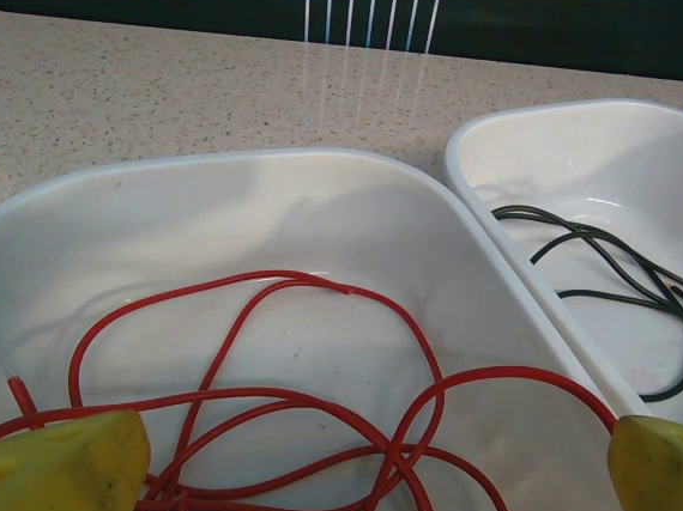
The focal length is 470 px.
For the white tray located at (95, 239), what's the left/right correction for the gripper?
A) left by 4.0 inches
B) right by 4.0 inches
A
Depth estimate for the white tray located at (95, 239), please.
A) 13.8 inches
B) 6.6 inches
B
